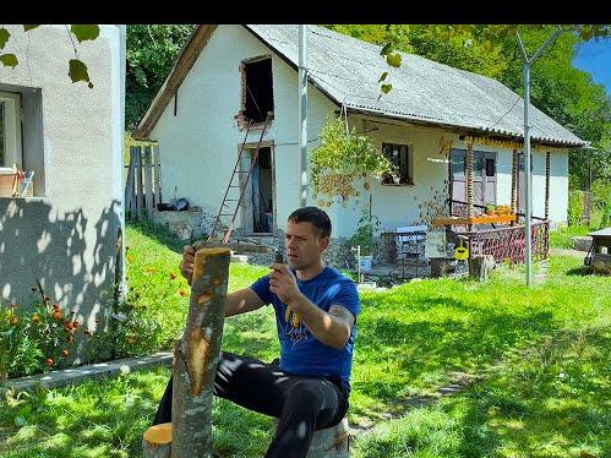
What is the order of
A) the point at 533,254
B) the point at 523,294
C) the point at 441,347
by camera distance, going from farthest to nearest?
the point at 533,254 → the point at 523,294 → the point at 441,347

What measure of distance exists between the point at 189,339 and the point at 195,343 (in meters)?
0.03

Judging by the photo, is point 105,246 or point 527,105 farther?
point 527,105

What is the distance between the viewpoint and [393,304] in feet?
29.7

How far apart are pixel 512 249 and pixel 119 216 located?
9997 millimetres

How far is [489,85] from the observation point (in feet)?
75.2

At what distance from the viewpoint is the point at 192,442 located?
253 cm

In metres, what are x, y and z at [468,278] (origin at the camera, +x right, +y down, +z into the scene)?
(2.75, 0.84, 11.36)

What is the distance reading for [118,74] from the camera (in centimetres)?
629

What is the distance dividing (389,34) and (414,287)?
624 centimetres

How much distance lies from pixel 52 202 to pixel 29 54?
48.2 inches

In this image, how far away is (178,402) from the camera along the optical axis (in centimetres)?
255

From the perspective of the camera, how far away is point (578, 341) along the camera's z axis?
7.01 metres

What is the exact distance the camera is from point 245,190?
1437 cm

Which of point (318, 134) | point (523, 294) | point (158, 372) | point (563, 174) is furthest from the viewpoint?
point (563, 174)

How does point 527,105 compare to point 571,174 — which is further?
point 571,174

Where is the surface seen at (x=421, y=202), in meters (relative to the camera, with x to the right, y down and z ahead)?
(2.61, -0.59, 15.09)

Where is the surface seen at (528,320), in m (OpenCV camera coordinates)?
(2.68, 1.10, 8.12)

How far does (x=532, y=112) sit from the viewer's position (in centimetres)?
2244

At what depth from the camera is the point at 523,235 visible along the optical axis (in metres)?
14.6

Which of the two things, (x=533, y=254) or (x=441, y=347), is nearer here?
(x=441, y=347)

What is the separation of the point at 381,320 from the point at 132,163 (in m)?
9.09

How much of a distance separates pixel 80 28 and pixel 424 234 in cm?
1127
